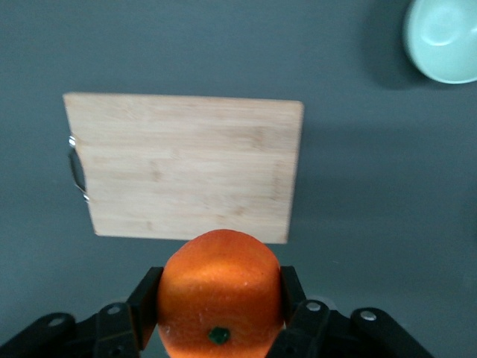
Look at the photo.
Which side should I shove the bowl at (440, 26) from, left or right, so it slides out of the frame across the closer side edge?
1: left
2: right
1

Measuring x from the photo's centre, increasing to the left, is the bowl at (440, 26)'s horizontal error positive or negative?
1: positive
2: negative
2

